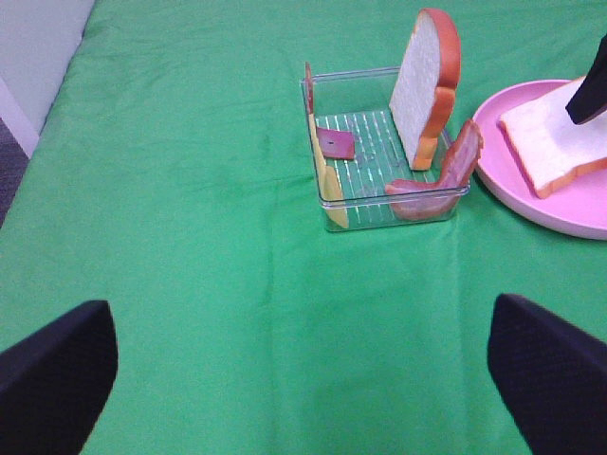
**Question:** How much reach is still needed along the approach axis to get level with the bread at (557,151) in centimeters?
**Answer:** around 34.5 cm

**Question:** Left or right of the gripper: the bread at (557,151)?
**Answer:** right

